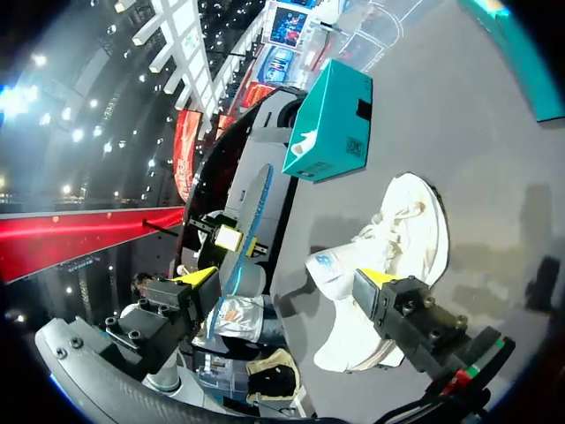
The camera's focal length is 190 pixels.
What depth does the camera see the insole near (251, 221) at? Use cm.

Depth: 19.0 cm.

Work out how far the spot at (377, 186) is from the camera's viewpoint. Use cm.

The spot at (377, 186) sits about 35.6 cm away.

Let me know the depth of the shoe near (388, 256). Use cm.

I'd say 17.7 cm.

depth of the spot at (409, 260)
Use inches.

6.8 in.

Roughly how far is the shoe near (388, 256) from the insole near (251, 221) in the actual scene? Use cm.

Looks like 15.4 cm.

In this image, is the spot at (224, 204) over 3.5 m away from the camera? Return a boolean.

False

